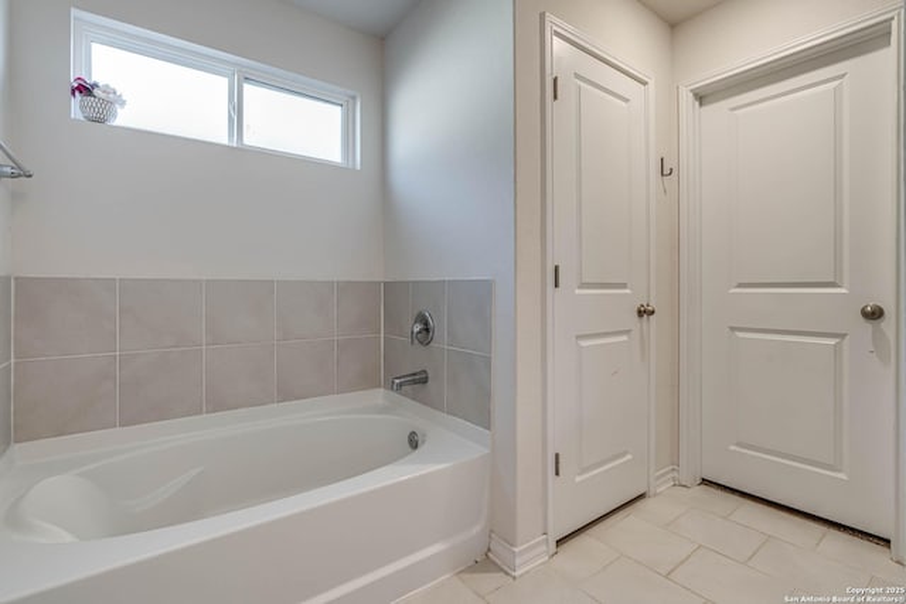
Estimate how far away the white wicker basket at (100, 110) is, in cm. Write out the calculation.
Edges: (77, 106), (117, 114)
Real size ≈ 15.7 cm
Apparent size = √((117 - 77)² + (114 - 106)²) = 41 px
Focal length ≈ 410 px
Distance = focal length × real size / apparent size = 410 × 15.7 / 41 = 157.0 cm
